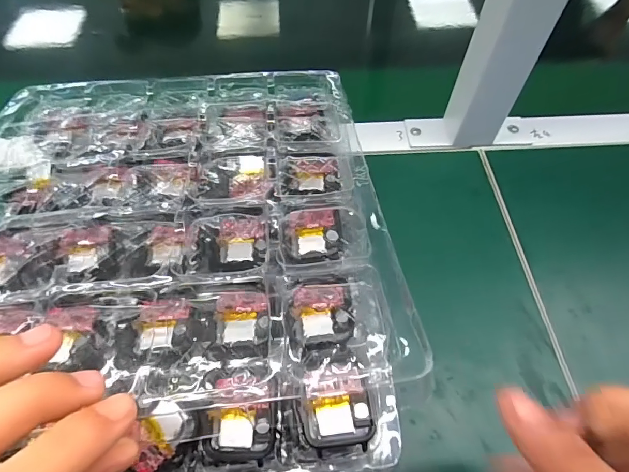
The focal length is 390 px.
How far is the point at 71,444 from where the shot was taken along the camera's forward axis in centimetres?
11.3

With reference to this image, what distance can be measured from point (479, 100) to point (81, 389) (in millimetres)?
334

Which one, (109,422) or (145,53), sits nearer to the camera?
(109,422)

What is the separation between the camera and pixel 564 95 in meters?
1.10

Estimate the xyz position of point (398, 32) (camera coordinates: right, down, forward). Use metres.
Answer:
(0.167, -0.405, 0.786)

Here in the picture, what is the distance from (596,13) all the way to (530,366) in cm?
118.1

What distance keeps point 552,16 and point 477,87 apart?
66mm

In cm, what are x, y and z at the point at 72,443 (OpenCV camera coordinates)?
(-7.0, 6.0, 11.3)

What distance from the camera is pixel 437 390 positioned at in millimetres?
266

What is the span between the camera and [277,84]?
0.34 m

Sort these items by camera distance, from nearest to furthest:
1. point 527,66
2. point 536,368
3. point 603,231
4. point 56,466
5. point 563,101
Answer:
1. point 56,466
2. point 536,368
3. point 527,66
4. point 603,231
5. point 563,101

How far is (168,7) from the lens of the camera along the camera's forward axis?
1.14 meters

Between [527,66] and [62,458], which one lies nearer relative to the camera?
[62,458]

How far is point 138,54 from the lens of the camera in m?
1.19

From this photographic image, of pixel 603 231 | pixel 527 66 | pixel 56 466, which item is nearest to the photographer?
pixel 56 466

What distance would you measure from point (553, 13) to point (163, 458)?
1.200 ft

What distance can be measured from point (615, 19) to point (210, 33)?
1116 millimetres

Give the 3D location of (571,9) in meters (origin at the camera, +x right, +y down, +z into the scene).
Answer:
(0.728, -0.643, 1.117)

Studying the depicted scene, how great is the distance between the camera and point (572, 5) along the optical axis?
3.658 ft

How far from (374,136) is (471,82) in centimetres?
9.8

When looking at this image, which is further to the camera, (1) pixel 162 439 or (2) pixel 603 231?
(2) pixel 603 231

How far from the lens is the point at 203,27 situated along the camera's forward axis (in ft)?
4.01

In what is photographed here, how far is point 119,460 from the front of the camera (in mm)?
135
